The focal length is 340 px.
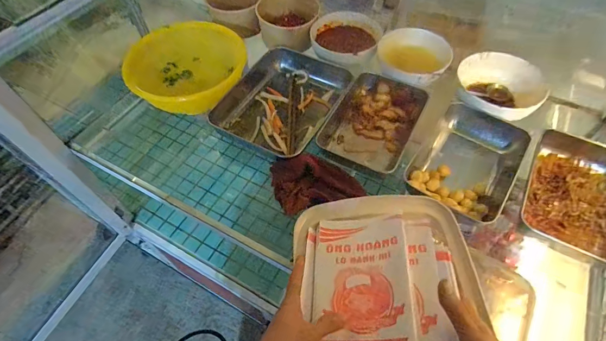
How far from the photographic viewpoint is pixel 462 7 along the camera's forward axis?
205.2 centimetres

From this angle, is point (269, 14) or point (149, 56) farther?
point (269, 14)

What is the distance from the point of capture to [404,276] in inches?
15.89

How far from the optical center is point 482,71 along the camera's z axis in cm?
67.8

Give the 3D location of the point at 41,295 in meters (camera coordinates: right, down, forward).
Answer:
(-1.077, 0.513, 1.385)

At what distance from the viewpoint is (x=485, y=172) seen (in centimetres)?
59.3

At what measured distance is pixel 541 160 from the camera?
1.918ft

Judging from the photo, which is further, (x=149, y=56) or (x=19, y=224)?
(x=19, y=224)

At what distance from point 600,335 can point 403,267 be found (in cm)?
28.7

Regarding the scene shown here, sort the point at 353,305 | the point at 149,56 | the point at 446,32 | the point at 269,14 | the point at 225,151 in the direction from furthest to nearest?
the point at 446,32
the point at 225,151
the point at 269,14
the point at 149,56
the point at 353,305

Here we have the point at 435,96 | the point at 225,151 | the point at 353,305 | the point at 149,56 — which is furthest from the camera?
the point at 225,151

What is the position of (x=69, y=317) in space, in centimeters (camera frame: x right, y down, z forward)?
(-82.3, 52.0, 118.7)

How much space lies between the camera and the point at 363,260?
44.8 centimetres

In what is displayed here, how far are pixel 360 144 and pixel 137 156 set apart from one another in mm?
680

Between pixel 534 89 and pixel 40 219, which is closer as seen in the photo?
pixel 534 89

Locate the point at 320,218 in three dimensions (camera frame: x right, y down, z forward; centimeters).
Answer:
(2.5, 7.1, 50.1)

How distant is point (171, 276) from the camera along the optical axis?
4.266ft

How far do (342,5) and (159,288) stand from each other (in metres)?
1.64

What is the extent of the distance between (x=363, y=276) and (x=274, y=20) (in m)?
0.64

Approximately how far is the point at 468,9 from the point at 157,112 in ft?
6.44

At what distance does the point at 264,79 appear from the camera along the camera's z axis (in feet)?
2.34

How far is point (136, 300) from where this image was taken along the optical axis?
1.28 m

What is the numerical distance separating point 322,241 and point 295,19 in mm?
600
